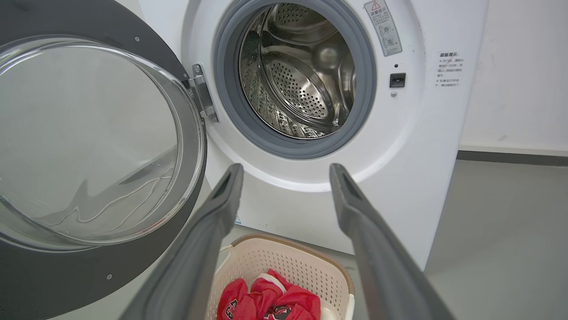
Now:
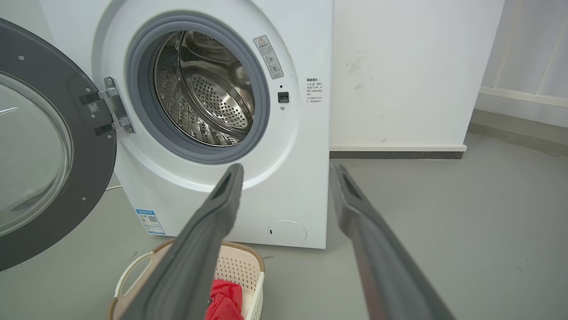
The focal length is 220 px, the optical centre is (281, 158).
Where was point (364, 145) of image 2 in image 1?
[472, 142]
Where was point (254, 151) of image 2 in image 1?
[348, 146]
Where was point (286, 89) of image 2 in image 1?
[404, 69]
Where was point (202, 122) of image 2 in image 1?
[279, 112]
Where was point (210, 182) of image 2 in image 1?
[293, 178]
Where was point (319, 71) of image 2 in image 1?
[462, 42]
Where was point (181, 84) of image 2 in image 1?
[261, 72]
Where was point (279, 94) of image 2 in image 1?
[392, 76]
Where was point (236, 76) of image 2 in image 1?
[319, 59]
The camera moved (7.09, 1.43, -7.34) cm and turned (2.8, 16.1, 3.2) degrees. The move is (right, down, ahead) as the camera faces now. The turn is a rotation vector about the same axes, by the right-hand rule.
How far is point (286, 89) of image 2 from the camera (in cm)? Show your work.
In image 1: (404, 69)
Lens distortion: small
Corrected for the turn = (404, 69) rotated by (-2.8, -16.1, -3.2) degrees = (327, 85)
Disparity in x = 327 − 286 = 41 px
Pixels from centre = 327 − 281 = 46 px
Depth = (focal length × move right − pixels from centre × move ahead) ÷ disparity = (220 × 7.09 − 46 × (-7.34)) ÷ 41 = (1559.8 − (-337.64)) ÷ 41 = 1897.44 ÷ 41 = 46.3 cm
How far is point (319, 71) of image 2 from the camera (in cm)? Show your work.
In image 1: (462, 42)
Lens distortion: too large to triangulate
Depth ≈ 41.1 cm
